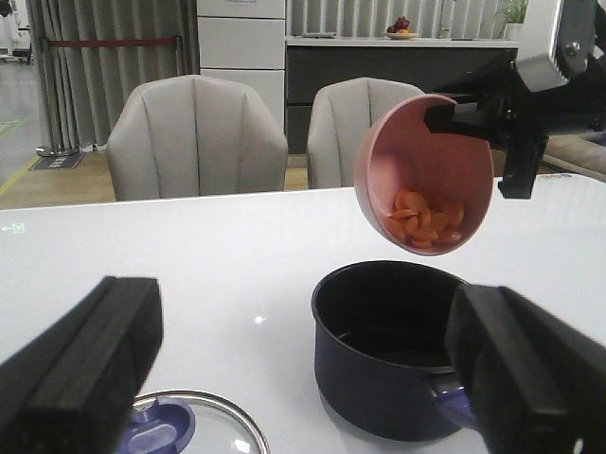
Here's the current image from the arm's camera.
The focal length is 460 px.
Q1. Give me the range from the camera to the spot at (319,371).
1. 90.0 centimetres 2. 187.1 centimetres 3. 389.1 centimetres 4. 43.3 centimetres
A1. 4. 43.3 centimetres

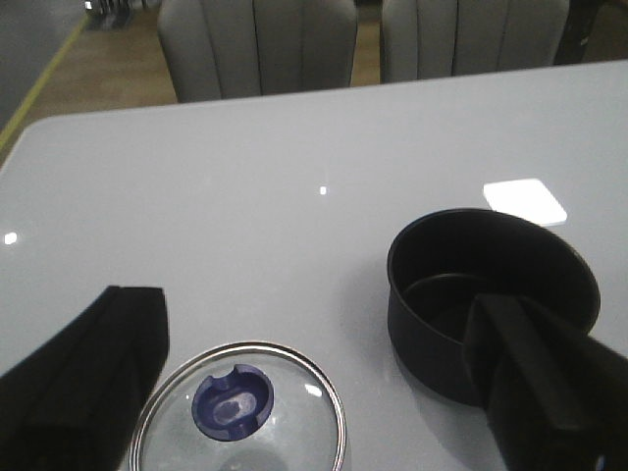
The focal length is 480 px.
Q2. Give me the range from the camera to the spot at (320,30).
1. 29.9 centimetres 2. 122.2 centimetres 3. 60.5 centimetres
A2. 2. 122.2 centimetres

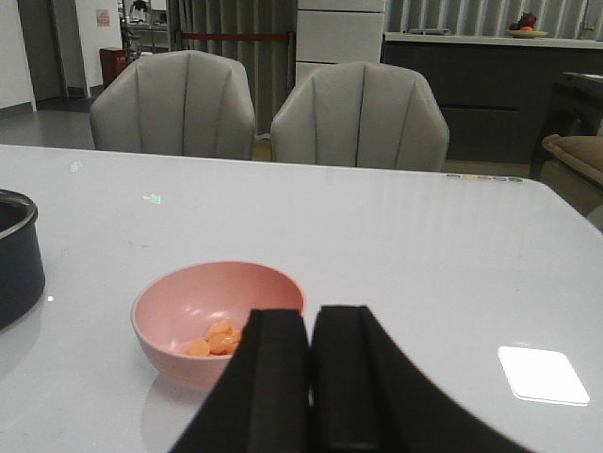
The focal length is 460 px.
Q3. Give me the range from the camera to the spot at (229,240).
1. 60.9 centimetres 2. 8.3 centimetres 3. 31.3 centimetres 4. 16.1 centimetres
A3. 1. 60.9 centimetres

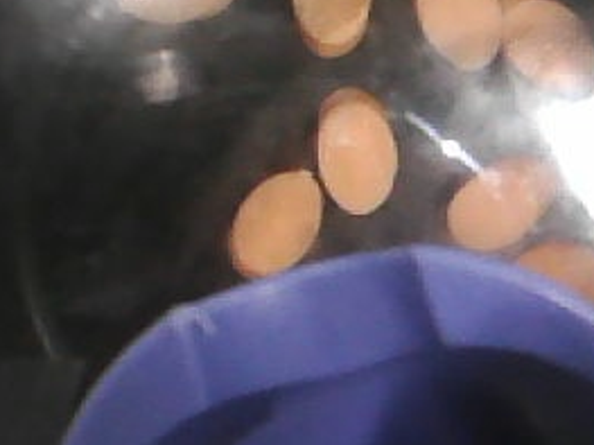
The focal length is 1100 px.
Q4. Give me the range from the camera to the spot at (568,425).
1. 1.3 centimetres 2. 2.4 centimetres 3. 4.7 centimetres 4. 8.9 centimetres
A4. 4. 8.9 centimetres

